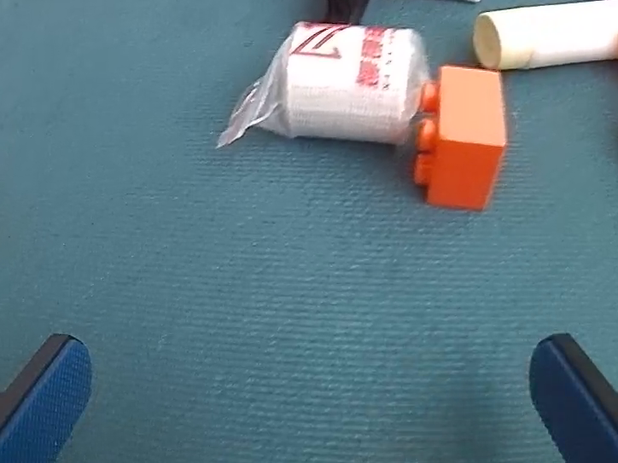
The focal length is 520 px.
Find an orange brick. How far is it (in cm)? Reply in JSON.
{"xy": [464, 137], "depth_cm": 13.7}
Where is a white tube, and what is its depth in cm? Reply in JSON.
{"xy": [559, 33], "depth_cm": 18.3}
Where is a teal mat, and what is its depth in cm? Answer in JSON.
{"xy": [284, 287], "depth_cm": 14.7}
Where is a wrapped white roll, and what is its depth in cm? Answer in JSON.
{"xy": [344, 82], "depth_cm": 15.2}
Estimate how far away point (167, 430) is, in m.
0.123
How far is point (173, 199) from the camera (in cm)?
16.8
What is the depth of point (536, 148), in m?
0.171
